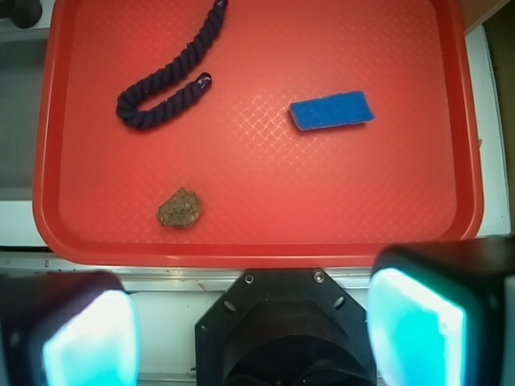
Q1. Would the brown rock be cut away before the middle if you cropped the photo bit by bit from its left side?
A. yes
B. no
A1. A

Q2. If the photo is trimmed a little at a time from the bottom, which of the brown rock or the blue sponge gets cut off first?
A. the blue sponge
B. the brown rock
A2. B

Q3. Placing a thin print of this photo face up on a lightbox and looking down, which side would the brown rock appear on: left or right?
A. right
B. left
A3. B

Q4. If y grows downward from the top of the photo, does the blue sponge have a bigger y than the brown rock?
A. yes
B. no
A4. B

